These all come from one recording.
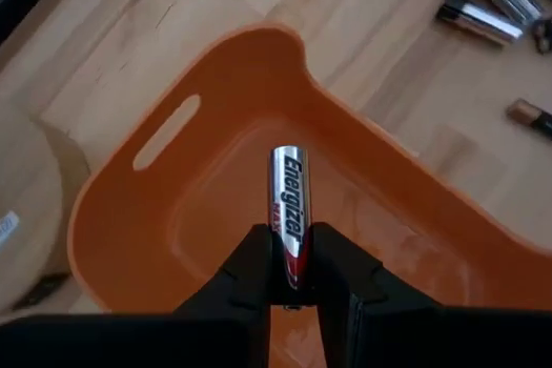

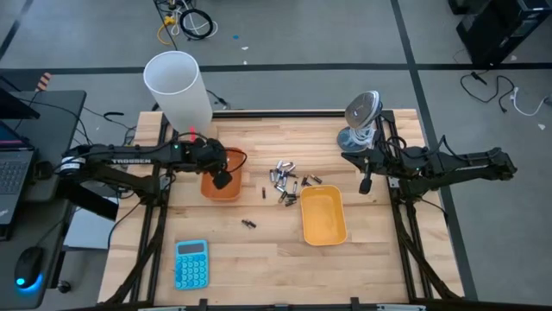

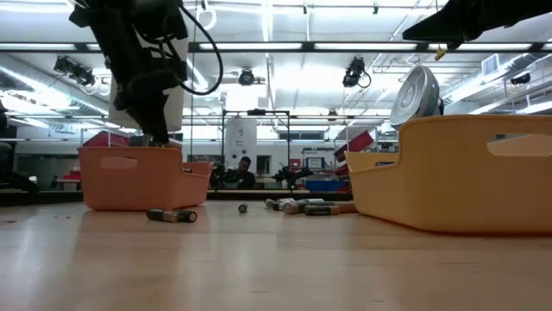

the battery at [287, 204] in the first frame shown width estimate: 12 mm
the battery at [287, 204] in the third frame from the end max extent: 44 mm
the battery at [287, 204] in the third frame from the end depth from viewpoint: 103 mm
